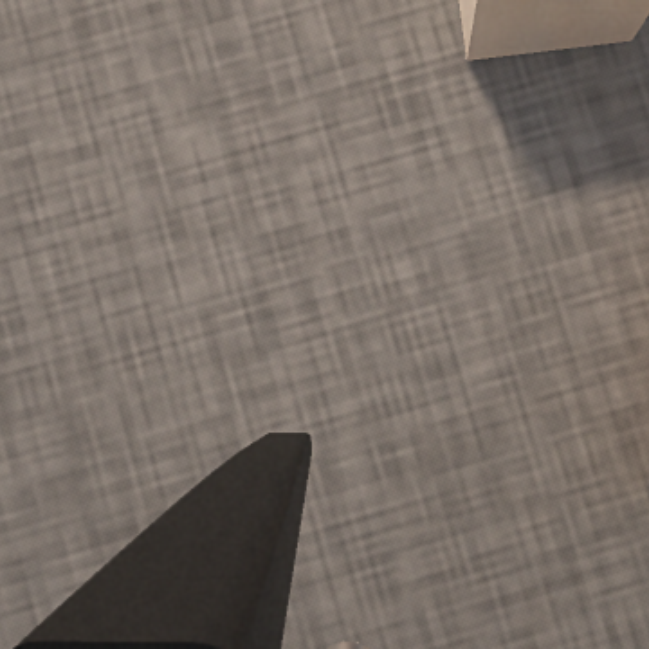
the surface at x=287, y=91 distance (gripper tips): 4.6in
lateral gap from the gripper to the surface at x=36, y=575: 4.2in left
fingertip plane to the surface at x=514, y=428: 2.1in
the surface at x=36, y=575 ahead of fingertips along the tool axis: 1.2in
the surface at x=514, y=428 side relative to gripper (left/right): right
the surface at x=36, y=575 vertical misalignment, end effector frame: 2.7in down
